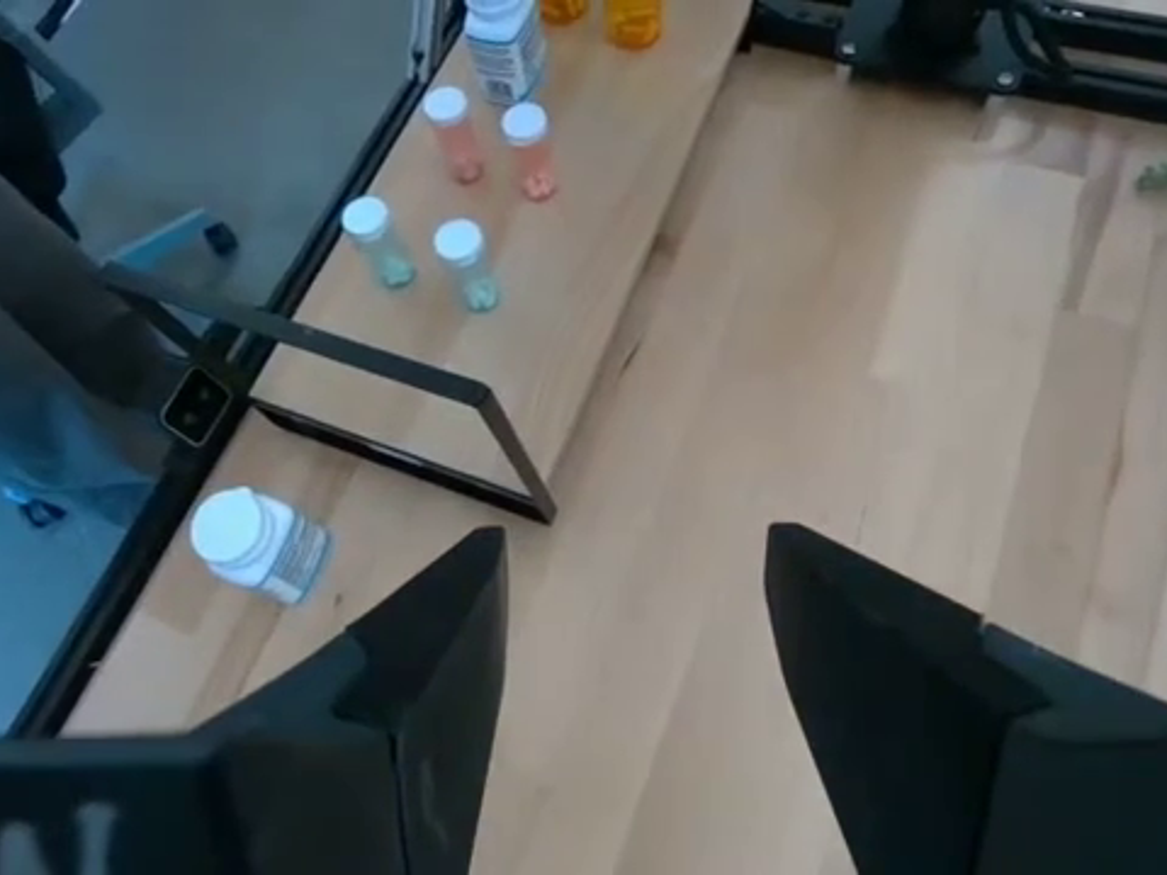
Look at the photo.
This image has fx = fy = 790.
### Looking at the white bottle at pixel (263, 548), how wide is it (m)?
0.049 m

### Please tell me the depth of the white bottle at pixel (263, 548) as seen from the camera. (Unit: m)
0.417 m

